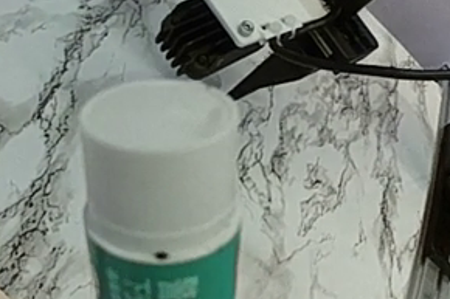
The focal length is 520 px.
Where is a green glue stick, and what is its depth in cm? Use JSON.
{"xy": [160, 239], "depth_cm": 5.2}
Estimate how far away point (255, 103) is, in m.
0.406
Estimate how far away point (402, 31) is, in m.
0.656
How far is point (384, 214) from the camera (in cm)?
41.3
